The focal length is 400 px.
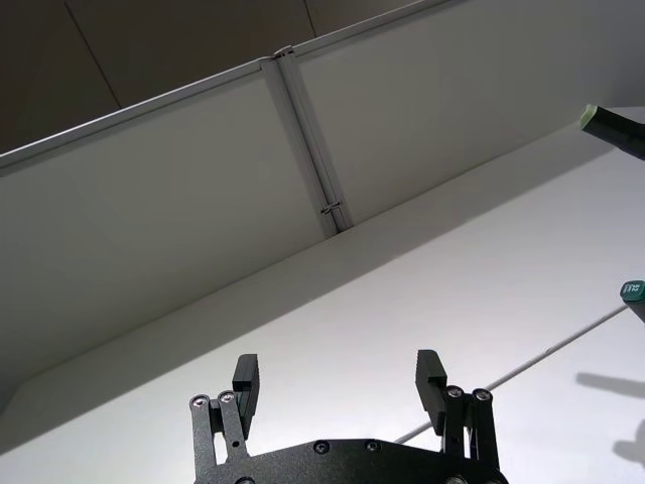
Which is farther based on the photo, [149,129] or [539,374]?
[149,129]

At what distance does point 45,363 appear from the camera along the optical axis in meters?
0.674

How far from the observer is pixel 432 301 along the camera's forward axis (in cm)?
45.8

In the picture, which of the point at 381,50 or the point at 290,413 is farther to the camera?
the point at 381,50

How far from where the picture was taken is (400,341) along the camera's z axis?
426 millimetres

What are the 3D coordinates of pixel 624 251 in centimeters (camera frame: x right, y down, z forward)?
(31.4, 0.7, 40.8)

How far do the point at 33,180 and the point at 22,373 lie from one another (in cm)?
34.6

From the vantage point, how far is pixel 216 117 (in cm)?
60.8

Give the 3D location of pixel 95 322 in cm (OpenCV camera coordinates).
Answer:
(-39.3, 13.4, 68.4)

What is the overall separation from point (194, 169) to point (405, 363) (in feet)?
1.440

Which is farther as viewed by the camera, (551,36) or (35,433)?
(551,36)

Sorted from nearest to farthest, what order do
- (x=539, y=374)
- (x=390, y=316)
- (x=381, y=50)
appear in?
(x=539, y=374) → (x=390, y=316) → (x=381, y=50)

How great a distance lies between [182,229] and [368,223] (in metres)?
0.317

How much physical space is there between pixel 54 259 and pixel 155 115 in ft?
0.904

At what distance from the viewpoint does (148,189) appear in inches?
24.30

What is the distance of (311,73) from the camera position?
0.622m

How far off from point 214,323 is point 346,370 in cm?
25.8

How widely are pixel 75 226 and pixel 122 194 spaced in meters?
0.087

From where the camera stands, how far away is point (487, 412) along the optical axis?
14.5 cm

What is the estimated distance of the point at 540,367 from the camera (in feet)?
1.095

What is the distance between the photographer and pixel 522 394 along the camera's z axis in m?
0.320

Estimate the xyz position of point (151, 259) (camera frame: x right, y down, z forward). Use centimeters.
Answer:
(-28.7, 2.5, 66.7)

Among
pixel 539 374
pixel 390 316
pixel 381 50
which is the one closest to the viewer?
pixel 539 374
